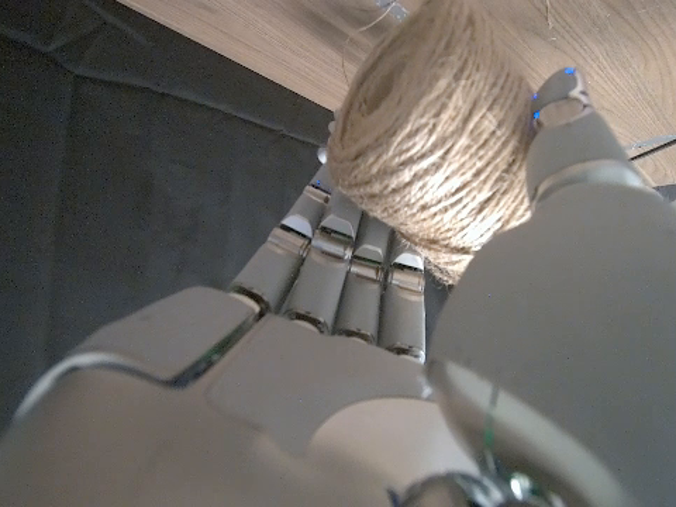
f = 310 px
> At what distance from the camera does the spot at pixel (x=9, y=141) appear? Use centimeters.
Estimated at 45.2 cm.
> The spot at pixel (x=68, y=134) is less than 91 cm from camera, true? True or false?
true
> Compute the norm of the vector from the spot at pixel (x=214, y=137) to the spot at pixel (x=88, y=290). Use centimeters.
The distance is about 27.2 cm.
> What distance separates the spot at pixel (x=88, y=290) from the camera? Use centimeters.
It's roughly 48.0 cm from the lens.
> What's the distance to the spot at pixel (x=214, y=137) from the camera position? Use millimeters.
I'd estimate 537 mm.
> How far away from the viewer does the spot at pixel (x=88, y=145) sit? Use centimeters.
48.0 cm from the camera.
